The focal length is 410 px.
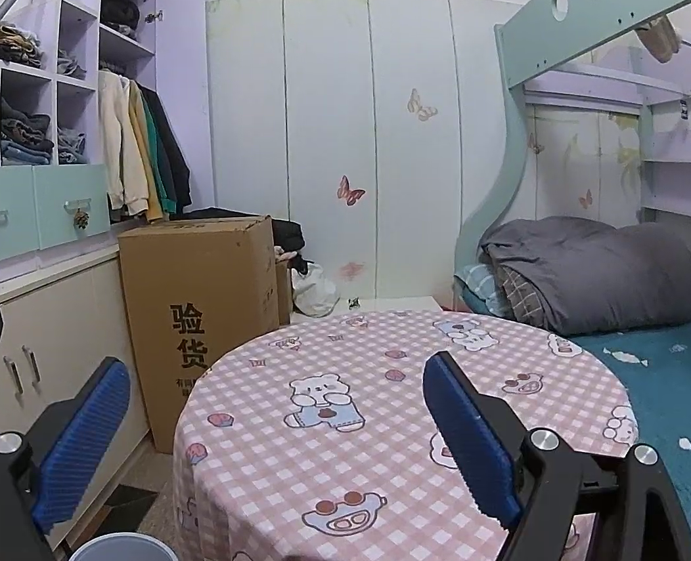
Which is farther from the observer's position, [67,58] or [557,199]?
[557,199]

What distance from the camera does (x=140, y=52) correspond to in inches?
55.30

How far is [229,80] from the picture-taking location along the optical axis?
5.274 feet

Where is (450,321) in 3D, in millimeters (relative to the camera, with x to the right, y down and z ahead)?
(185, 73, 691)

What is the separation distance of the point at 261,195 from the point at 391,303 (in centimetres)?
74.7

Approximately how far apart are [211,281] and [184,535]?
80.4 cm

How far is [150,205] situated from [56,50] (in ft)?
2.092

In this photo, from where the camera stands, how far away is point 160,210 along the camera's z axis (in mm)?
1308

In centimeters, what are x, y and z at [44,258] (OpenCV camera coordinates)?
(-80.9, -4.6, 88.0)

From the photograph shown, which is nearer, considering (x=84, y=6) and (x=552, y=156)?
(x=84, y=6)

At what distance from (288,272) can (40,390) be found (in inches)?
40.74

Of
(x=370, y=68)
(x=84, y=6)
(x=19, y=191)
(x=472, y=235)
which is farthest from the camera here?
(x=472, y=235)

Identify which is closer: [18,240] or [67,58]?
[18,240]

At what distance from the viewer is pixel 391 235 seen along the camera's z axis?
1.807 meters

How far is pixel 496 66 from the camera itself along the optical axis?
1.611 m

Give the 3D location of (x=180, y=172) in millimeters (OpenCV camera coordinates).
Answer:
(-646, -429, 1475)

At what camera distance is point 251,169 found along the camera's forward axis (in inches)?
67.54

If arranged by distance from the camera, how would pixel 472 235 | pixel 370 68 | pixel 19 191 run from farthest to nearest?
pixel 472 235
pixel 370 68
pixel 19 191

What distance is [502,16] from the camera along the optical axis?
1.544 meters

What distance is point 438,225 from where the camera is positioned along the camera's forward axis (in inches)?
70.70

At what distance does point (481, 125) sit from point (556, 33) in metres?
0.650

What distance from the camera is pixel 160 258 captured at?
1097 millimetres

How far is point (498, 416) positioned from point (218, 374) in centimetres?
48.3
